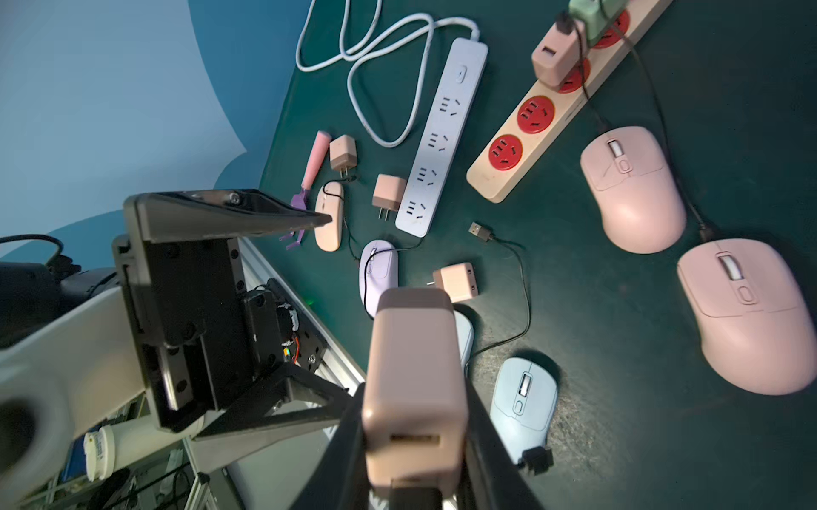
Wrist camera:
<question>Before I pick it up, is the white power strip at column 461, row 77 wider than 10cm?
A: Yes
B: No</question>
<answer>B</answer>
